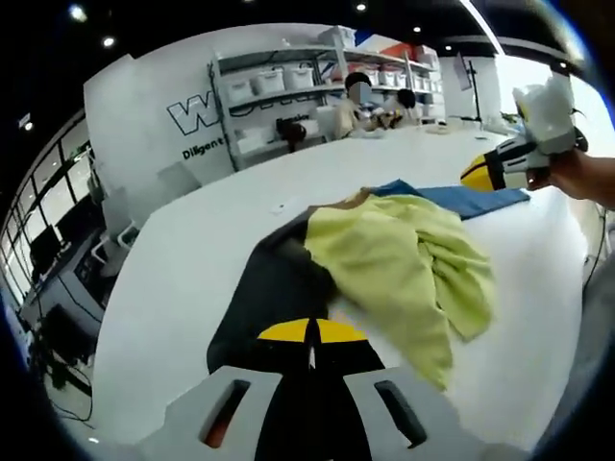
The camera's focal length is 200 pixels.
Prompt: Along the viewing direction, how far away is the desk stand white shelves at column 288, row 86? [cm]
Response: Maybe 183.6 cm.

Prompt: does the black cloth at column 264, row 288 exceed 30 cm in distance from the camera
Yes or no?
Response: No.

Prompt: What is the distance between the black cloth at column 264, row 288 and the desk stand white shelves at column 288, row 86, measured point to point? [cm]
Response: Best guess: 230.0 cm.

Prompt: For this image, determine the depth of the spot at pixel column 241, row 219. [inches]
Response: Its depth is about 17.4 in.

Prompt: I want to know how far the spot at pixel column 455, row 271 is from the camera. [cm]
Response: Looks like 17.4 cm.

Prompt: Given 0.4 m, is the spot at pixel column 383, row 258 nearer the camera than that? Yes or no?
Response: Yes.

